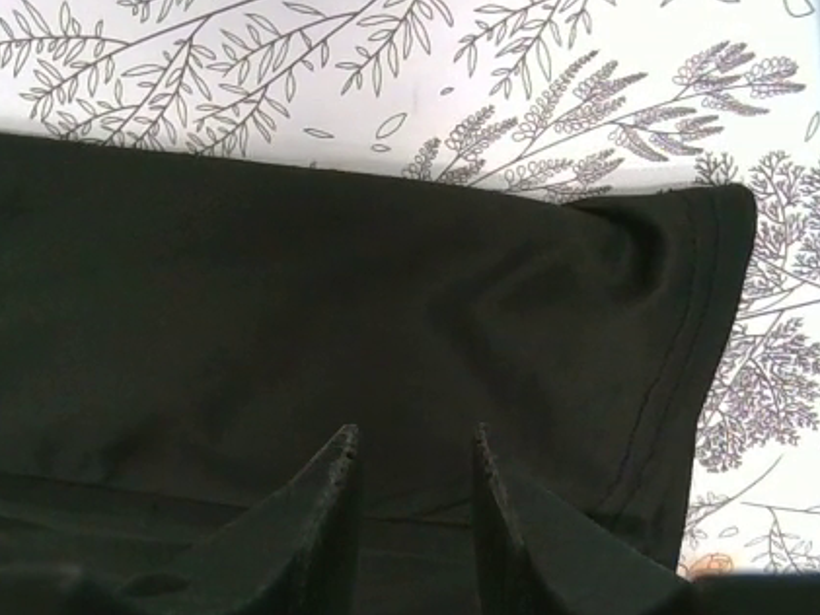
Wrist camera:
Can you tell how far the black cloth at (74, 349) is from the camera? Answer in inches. 8.4
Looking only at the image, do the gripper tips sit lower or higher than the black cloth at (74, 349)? lower
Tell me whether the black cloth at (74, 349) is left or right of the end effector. left
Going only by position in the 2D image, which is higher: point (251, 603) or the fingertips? the fingertips
